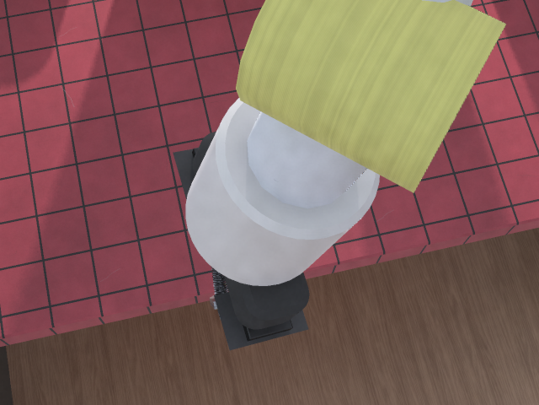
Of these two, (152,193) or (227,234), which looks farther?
(152,193)

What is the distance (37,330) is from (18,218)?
101 millimetres

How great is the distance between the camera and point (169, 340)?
140.3 centimetres

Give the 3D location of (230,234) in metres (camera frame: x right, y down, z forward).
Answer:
(-0.016, 0.013, 0.331)

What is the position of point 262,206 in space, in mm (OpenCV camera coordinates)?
(-3, 1, 308)

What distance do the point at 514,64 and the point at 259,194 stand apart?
0.556m

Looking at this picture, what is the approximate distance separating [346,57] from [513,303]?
1.295m

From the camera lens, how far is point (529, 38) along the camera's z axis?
2.646 feet

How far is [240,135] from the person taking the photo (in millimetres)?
316

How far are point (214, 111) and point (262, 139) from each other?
0.481 meters

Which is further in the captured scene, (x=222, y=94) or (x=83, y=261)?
(x=222, y=94)

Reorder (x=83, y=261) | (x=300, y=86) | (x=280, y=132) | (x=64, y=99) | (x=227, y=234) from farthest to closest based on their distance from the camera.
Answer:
(x=64, y=99), (x=83, y=261), (x=227, y=234), (x=280, y=132), (x=300, y=86)

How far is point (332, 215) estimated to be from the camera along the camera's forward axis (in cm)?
31.4

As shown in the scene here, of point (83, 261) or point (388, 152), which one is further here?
point (83, 261)

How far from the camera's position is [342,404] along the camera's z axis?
137.5 cm

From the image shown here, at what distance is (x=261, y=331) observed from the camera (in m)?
0.395

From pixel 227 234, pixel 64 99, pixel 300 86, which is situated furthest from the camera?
pixel 64 99

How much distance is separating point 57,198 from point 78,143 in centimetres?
5.6

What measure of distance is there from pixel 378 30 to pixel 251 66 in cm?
3.8

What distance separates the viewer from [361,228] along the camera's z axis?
28.90 inches

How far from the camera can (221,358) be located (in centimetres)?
139.6

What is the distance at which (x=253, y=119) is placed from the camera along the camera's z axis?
320mm

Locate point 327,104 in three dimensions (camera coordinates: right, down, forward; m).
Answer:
(0.016, -0.028, 0.237)
